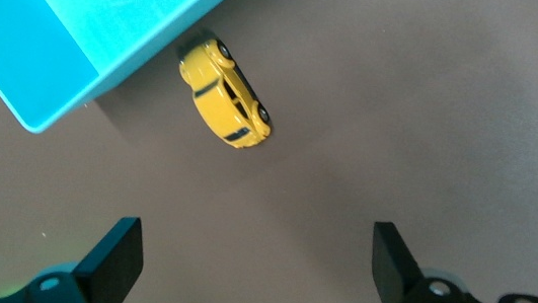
The side offset from the fingertips to the bin at <68, 85> works out to 20 cm left.
The forward distance from the fingertips along the gripper's pointing direction to the bin at <68, 85> is 22 cm.
